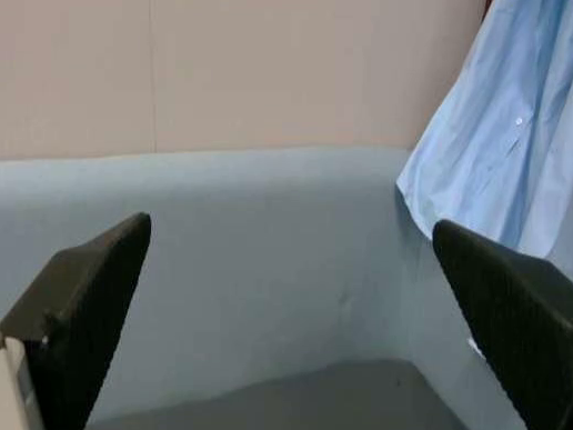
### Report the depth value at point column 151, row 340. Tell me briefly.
Roughly 698 mm from the viewpoint.

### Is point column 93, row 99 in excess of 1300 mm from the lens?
No.

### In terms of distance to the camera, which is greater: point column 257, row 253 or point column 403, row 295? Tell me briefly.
Point column 403, row 295.

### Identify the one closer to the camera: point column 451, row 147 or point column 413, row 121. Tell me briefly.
Closer: point column 451, row 147

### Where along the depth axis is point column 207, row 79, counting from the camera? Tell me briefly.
About 742 mm.

